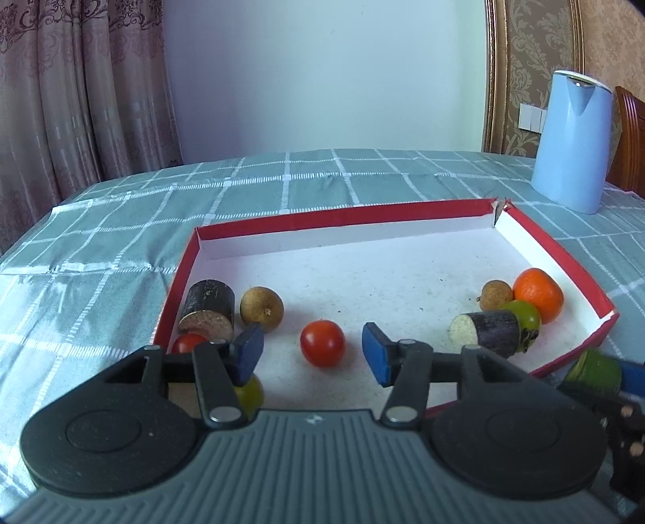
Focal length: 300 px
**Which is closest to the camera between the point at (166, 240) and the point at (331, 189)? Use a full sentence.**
Weighing the point at (166, 240) against the point at (331, 189) for camera distance, the nearer is the point at (166, 240).

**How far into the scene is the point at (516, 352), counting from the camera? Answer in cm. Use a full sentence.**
The camera is separated from the point at (516, 352) by 14.8 cm.

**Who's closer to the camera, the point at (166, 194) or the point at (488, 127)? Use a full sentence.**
Between the point at (166, 194) and the point at (488, 127), the one closer to the camera is the point at (166, 194).

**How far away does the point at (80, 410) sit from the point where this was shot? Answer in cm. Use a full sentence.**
From where the picture was taken, the point at (80, 410) is about 4.8 cm away.

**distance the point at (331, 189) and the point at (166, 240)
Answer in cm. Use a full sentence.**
From the point at (331, 189) to the point at (166, 240) it is 22.4 cm.

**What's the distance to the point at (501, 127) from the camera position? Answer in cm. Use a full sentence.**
Seen from the camera, the point at (501, 127) lies at a depth of 78.7 cm.

